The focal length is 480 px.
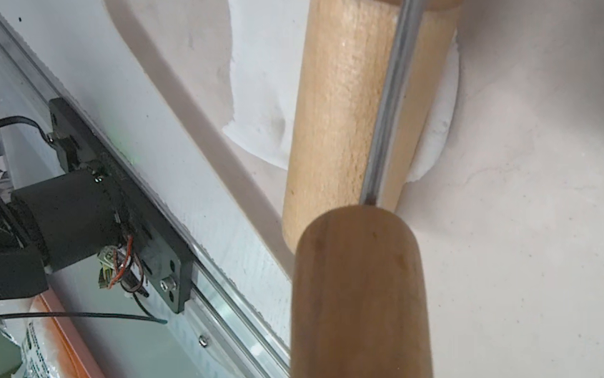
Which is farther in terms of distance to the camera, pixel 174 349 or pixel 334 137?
pixel 174 349

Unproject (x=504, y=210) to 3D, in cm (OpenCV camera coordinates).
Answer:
(6.2, 0.6, 14.3)

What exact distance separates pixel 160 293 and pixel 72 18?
190 millimetres

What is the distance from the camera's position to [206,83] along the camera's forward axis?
231 mm

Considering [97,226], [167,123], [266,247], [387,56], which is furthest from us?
[97,226]

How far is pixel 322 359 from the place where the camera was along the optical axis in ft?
0.263

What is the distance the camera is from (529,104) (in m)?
0.126

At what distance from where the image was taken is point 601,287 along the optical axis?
0.427 ft

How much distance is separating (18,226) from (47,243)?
0.072 feet

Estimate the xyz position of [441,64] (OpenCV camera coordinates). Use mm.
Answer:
(37, -31, 124)

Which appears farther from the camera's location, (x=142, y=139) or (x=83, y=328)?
(x=83, y=328)

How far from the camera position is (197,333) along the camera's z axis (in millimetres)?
361

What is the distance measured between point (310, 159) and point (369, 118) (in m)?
0.024

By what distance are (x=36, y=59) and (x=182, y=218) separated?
194 mm

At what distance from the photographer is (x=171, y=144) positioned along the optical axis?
0.940 ft

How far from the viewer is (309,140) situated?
5.65 inches

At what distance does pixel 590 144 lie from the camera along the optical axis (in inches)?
4.66

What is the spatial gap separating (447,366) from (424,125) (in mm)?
96

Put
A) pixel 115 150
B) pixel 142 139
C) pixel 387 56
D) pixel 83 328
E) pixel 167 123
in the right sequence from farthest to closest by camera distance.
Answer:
pixel 83 328 → pixel 115 150 → pixel 142 139 → pixel 167 123 → pixel 387 56

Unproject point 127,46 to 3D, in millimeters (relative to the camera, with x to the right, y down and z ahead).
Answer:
(-91, -71, 262)

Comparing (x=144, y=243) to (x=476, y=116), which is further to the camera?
(x=144, y=243)

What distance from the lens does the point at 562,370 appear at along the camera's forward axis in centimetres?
14.9

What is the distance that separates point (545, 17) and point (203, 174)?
19.7 centimetres
